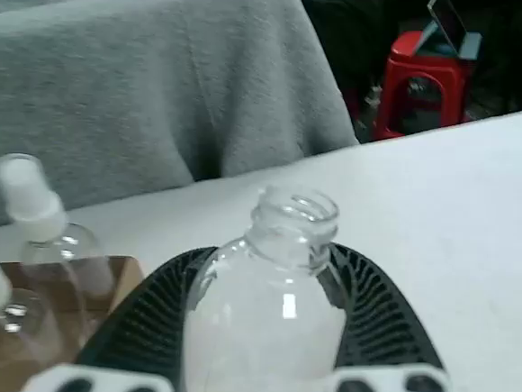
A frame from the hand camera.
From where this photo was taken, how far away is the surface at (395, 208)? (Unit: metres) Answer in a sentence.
From the lens, the surface at (395, 208) is about 0.399 m away.
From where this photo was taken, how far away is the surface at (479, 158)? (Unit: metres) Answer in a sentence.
From the lens, the surface at (479, 158) is about 0.463 m away.
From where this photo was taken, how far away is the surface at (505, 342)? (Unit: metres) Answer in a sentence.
From the lens, the surface at (505, 342) is about 0.270 m away.
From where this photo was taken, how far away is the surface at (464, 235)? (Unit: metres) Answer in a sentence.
From the lens, the surface at (464, 235) is about 0.360 m away.
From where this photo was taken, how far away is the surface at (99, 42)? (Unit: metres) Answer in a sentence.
From the lens, the surface at (99, 42) is about 0.360 m away.
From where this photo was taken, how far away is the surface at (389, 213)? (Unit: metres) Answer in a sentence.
From the lens, the surface at (389, 213) is about 0.395 m away.
